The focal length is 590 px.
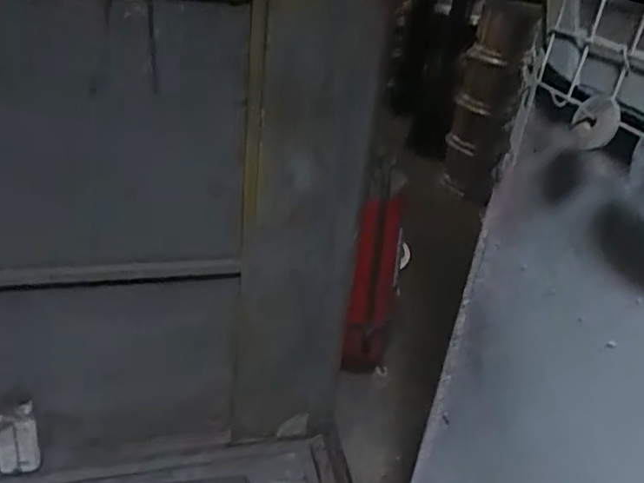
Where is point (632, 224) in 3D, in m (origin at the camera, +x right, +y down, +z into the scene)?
(0.298, -0.016, 0.567)

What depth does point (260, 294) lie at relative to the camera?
1391 mm

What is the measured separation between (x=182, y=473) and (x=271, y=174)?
767 millimetres

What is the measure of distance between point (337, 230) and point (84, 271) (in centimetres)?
54.9

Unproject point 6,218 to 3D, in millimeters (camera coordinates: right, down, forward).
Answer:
(-758, -55, 1417)

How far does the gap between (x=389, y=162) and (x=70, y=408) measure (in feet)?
3.031

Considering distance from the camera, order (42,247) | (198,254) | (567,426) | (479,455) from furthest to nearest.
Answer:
1. (42,247)
2. (198,254)
3. (479,455)
4. (567,426)

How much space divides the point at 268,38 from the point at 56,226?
0.768 meters

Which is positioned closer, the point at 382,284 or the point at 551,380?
the point at 551,380

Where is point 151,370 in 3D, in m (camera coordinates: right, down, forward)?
(-0.405, 0.307, 1.403)

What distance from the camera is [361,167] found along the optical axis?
1265 millimetres

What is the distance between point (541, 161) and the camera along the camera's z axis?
0.684 m

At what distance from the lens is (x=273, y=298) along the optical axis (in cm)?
140.8

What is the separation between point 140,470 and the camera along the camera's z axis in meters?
1.440

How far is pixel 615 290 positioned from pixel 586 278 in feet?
0.128

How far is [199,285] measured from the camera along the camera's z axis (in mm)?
1328

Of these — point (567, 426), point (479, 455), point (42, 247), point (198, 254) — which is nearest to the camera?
point (567, 426)

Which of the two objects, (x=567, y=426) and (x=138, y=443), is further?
(x=138, y=443)

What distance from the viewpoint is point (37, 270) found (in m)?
1.196

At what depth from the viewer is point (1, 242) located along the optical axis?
4.735ft

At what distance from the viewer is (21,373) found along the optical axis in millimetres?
1273

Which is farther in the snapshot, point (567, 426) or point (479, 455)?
point (479, 455)

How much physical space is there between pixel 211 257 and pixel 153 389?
387mm
